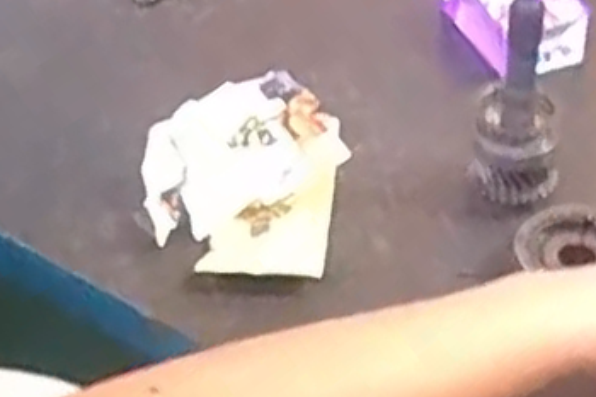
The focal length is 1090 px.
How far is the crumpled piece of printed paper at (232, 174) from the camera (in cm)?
63.5
